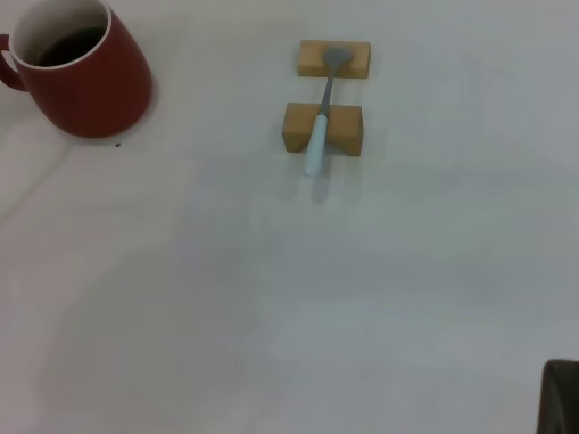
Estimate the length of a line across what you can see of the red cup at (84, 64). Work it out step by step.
True size ≈ 9.0 cm
Opposite edges: (38, 103), (126, 30)
Size in the image = √((126 - 38)² + (103 - 30)²) = 114 px
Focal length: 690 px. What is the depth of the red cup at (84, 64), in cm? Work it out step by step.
Depth = focal length × true size / size in the image = 690 × 9.0 / 114 = 54.5 cm
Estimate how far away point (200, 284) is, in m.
0.520
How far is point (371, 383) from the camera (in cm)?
47.9
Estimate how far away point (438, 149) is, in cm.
57.2
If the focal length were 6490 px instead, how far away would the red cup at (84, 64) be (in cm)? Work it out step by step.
Depth = focal length × true size / size in the image = 6490 × 9.0 / 114 = 512.4 cm
